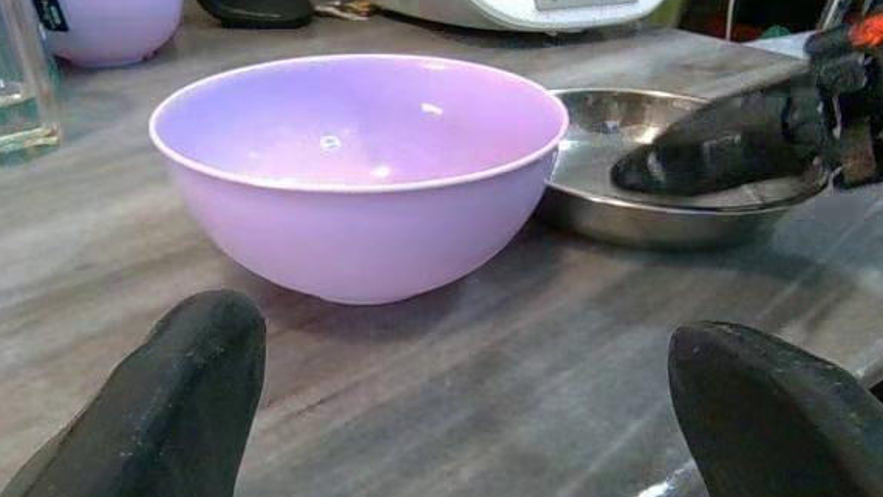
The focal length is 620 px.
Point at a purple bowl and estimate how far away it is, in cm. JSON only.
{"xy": [365, 166], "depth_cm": 27.4}
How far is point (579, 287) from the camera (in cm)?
24.3
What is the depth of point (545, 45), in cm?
58.0
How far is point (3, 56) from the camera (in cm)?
32.1
